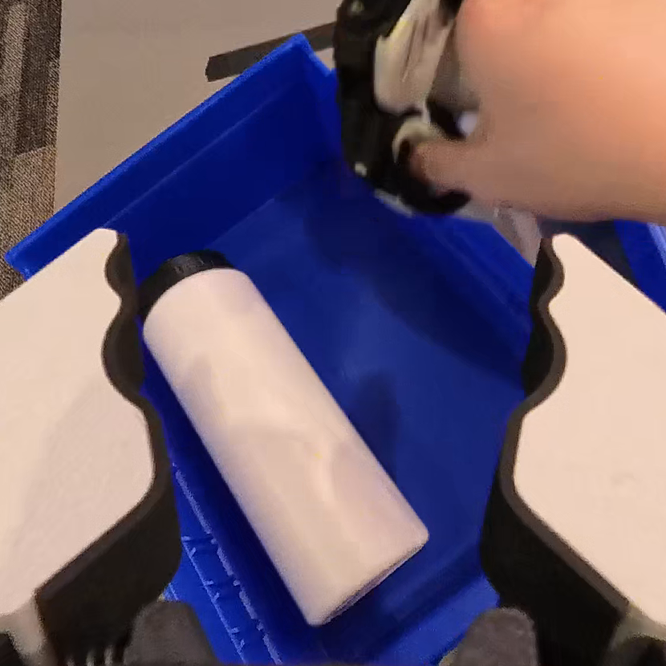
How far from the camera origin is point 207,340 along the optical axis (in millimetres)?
355

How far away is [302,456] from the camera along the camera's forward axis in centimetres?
33.0

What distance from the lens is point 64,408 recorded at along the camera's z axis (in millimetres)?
84

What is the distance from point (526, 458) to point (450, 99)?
0.221 metres

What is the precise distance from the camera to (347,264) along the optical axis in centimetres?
42.3

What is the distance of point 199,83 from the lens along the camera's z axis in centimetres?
49.4

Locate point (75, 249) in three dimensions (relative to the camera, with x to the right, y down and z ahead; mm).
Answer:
(-46, -16, 114)

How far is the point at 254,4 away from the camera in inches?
19.78

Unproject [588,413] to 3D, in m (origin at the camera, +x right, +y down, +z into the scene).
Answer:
(0.033, 0.010, 0.084)

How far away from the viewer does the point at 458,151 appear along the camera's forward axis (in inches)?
8.95

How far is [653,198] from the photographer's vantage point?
17.6 centimetres

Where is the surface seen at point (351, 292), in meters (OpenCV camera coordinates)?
(0.011, -0.029, 0.416)

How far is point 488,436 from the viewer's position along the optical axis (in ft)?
1.223
